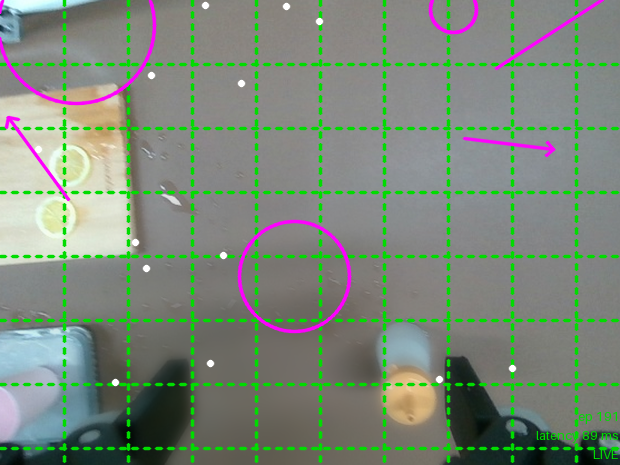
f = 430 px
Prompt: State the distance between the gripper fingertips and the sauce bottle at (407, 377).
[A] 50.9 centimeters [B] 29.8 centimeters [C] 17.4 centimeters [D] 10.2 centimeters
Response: [B] 29.8 centimeters

